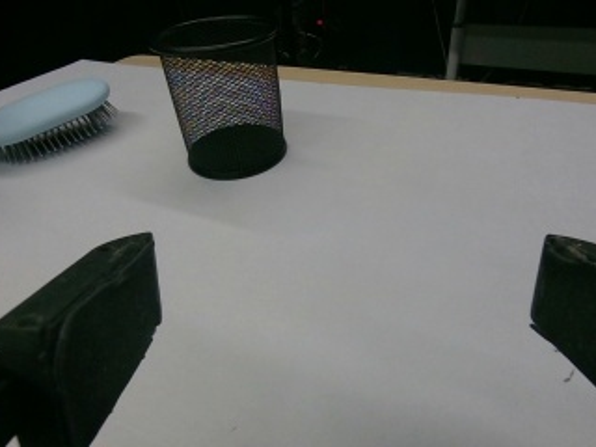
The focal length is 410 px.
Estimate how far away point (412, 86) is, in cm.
47.5
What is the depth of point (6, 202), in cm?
31.3
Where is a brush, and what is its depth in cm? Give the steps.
Pixel: (58, 116)
Edge pixels: (2, 108), (24, 163)
Apparent size = √((24 − 2)² + (163 − 108)²) = 59 px
Actual size ≈ 5.2 cm
Distance from the camera = focal length × actual size / apparent size = 410 × 5.2 / 59 = 36.1 cm
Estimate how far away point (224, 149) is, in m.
0.298
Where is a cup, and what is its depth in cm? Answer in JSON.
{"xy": [215, 51], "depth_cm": 25.2}
